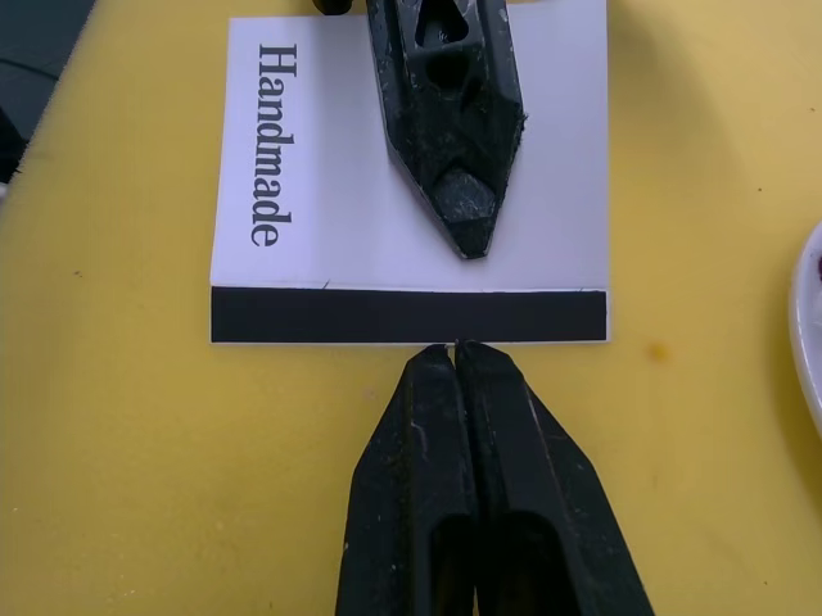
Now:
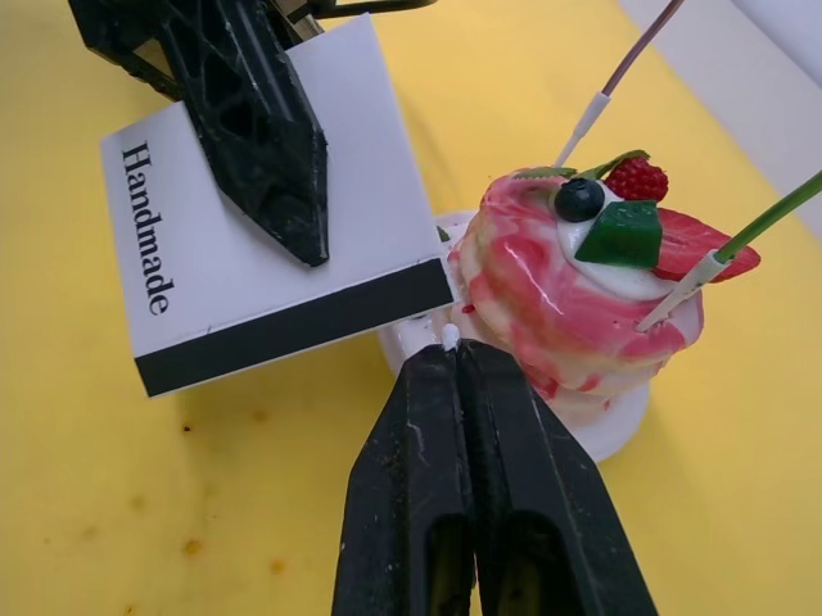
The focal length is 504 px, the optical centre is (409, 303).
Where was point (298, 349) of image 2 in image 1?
moved
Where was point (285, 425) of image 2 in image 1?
hidden
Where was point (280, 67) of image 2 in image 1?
moved
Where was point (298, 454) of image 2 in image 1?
hidden
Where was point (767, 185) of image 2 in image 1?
out of view
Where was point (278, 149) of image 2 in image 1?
moved
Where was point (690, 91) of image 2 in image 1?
out of view
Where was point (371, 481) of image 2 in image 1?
on the gripper
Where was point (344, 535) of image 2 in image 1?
on the gripper
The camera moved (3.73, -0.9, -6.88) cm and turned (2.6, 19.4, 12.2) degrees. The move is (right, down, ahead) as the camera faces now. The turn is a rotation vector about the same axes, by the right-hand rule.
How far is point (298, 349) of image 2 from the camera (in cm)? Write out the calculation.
Same point in image 1: it moved, so can't triangulate
Depth by eye: about 11.5 cm
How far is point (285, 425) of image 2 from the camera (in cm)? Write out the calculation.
Same point in image 1: hidden, so can't triangulate
Depth by eye: about 16.6 cm
